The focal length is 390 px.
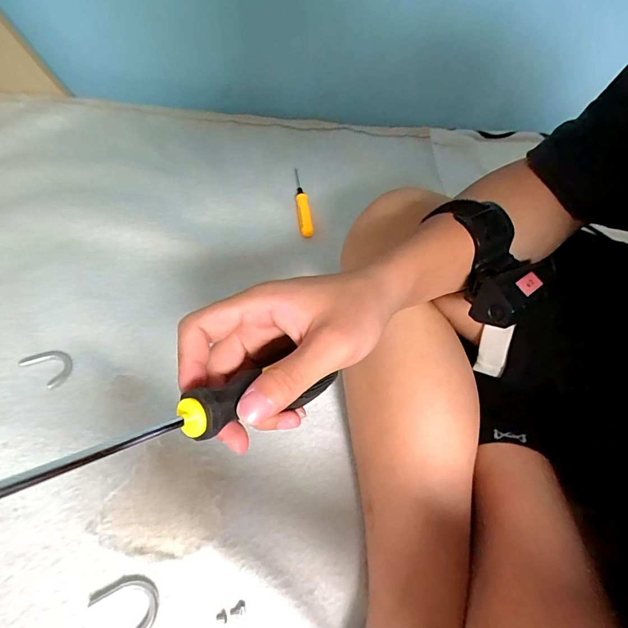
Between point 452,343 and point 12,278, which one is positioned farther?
point 12,278

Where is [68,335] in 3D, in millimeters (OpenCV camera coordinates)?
(-250, 21, 399)

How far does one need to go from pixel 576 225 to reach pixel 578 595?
0.877ft

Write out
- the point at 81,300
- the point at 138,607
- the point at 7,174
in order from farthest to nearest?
the point at 7,174 → the point at 81,300 → the point at 138,607

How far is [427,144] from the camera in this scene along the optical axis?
60.9 centimetres

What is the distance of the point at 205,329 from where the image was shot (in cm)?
19.7

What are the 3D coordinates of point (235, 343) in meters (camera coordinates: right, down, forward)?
(-0.043, 0.016, 0.213)

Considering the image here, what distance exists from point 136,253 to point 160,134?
0.766 ft

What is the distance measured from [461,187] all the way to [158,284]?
48.0 centimetres

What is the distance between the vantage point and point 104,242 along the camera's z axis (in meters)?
0.472

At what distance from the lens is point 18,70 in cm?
60.0

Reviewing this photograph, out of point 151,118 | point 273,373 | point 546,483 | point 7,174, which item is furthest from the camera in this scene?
point 151,118

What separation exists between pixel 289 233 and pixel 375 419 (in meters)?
0.282

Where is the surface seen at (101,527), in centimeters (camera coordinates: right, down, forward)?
(-16.4, 16.5, 30.3)

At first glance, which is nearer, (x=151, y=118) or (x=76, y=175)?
(x=76, y=175)

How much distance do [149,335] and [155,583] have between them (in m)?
0.219

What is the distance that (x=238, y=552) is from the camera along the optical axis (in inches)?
11.79

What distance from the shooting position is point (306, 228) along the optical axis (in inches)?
19.55

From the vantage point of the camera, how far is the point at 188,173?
550mm

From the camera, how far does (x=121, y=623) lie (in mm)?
271

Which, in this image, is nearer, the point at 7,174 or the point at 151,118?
the point at 7,174

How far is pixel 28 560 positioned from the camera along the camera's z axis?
0.285 meters

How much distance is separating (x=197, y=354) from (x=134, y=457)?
20.1cm
